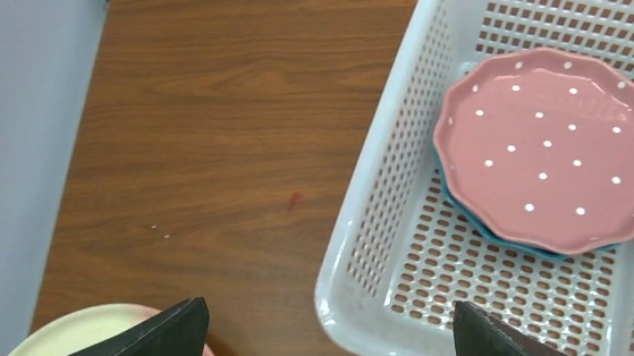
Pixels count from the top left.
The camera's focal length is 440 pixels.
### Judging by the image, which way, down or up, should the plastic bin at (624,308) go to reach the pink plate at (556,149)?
Up.

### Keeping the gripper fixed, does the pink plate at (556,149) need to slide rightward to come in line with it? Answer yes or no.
No.

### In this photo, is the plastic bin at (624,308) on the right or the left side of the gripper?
Right.

